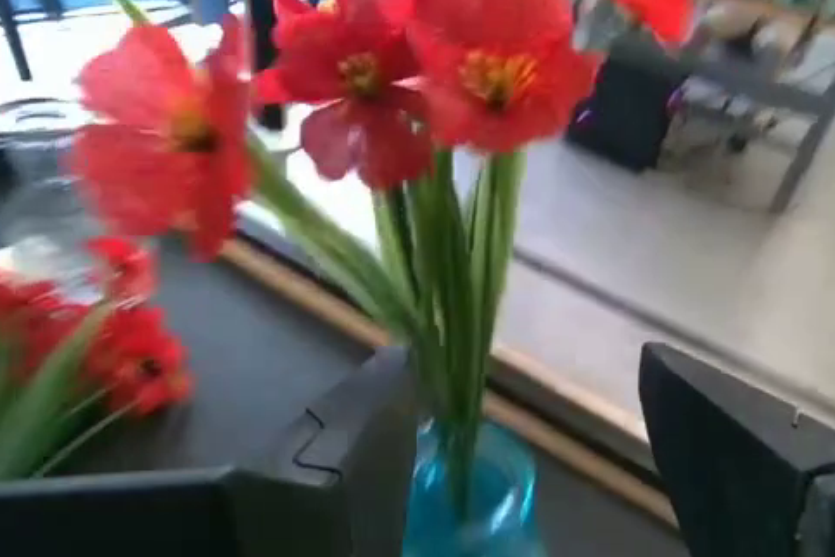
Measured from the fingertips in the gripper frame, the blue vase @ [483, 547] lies 0.6 in to the left, 3.9 in down and 1.9 in forward.
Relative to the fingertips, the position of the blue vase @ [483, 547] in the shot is lower.
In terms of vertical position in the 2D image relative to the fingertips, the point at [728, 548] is further down.
